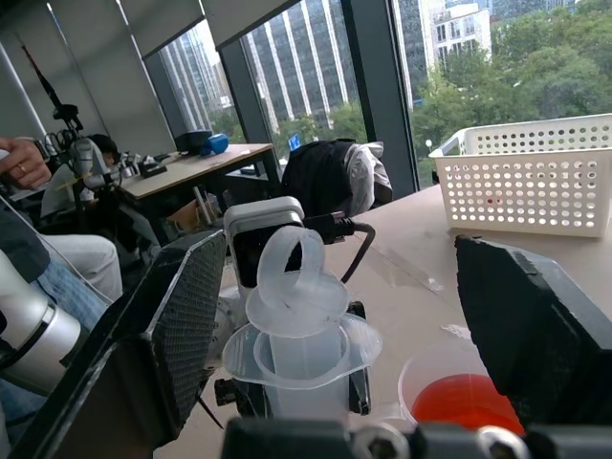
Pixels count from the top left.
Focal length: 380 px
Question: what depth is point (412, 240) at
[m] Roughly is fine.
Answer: 0.64

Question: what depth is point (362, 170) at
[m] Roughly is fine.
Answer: 1.06

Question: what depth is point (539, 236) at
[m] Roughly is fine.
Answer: 0.54

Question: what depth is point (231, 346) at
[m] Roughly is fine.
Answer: 0.20

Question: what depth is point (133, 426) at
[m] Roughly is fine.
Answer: 0.07

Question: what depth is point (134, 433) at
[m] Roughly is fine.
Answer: 0.07

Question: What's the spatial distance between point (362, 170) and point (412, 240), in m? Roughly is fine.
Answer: 0.46

